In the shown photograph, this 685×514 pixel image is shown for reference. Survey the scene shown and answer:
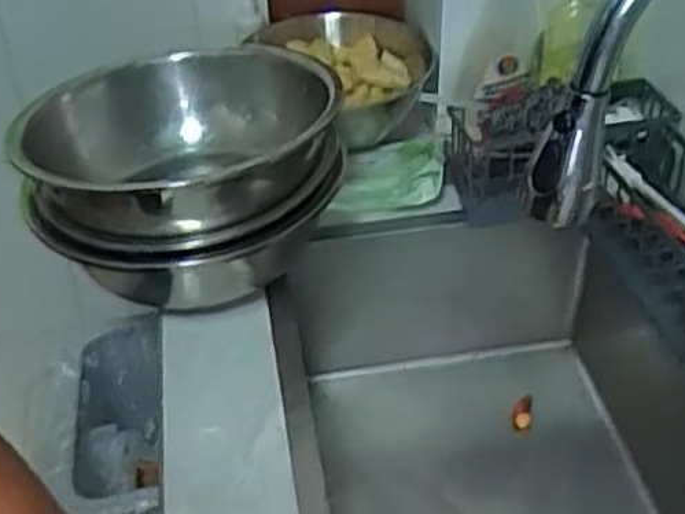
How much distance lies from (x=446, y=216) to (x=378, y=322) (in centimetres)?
16.3

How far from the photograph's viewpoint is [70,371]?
0.927 m

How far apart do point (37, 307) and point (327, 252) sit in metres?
0.594

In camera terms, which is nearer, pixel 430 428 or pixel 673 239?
pixel 673 239

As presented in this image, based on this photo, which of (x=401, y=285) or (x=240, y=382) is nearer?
(x=240, y=382)

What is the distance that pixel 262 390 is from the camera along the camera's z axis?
0.814m

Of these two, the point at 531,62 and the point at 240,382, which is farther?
the point at 531,62

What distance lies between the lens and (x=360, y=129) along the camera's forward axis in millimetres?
1052

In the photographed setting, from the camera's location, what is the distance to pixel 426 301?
1058mm

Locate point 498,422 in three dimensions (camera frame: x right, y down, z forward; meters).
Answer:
(0.176, 0.186, 1.021)

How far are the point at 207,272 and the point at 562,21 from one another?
1.510ft

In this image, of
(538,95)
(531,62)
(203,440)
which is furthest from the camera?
(531,62)

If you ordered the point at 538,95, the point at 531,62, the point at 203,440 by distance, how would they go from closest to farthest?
the point at 203,440 < the point at 538,95 < the point at 531,62

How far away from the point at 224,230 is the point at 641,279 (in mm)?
404

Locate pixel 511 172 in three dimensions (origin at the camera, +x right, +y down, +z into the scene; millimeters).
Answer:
(176, -88, 948)

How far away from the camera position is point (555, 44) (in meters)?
0.979

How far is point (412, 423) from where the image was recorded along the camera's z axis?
40.63 inches

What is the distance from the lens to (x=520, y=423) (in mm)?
1011

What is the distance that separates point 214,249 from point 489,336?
425 millimetres

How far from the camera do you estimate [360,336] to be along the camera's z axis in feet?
3.561

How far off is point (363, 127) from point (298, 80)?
114mm

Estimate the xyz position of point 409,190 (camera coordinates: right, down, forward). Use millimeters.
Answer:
(73, -72, 986)

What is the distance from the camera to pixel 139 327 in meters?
1.004
